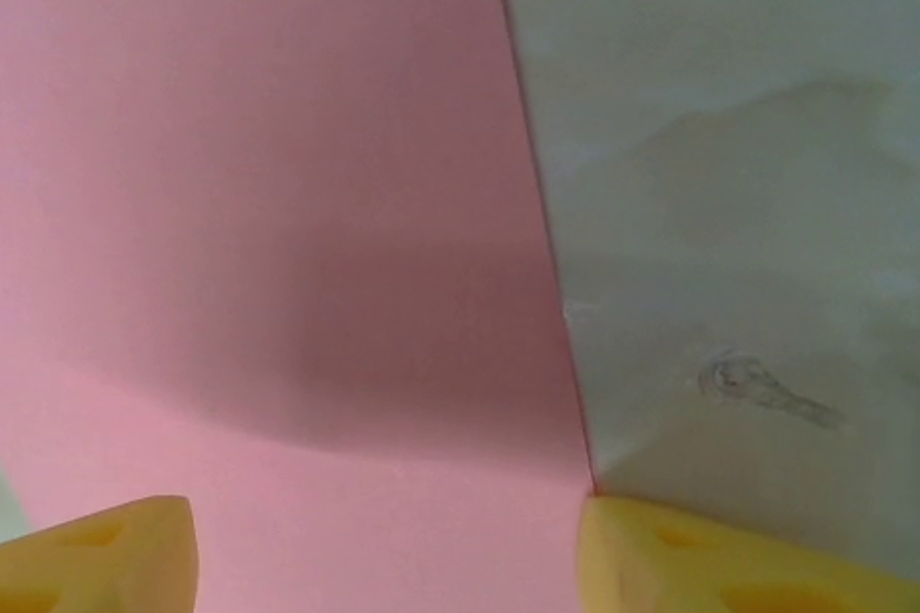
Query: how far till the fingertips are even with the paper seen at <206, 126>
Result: 1.6 cm
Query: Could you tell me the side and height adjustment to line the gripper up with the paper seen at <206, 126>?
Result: 2.1 cm to the left, 4.5 cm up
